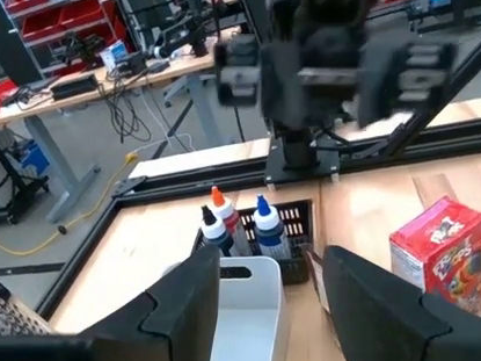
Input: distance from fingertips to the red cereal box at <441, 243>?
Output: About 246 millimetres.
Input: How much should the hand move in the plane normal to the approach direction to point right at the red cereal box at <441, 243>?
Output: 152 millimetres right, then 81 millimetres down.
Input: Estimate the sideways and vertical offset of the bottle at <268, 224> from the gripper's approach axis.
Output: 21 millimetres right, then 117 millimetres down.
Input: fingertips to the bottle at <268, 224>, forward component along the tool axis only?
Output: Roughly 295 millimetres.
